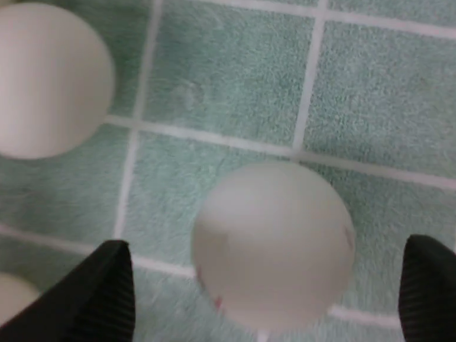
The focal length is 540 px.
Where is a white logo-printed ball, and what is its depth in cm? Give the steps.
Pixel: (31, 67)
Opposite edges: (31, 3), (31, 158)
Apparent size = 158 − 3 = 155 px
Actual size ≈ 3.9 cm
Distance from the camera = focal length × actual size / apparent size = 540 × 3.9 / 155 = 13.6 cm
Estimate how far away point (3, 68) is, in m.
0.126
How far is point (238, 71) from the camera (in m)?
0.156
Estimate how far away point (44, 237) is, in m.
0.165
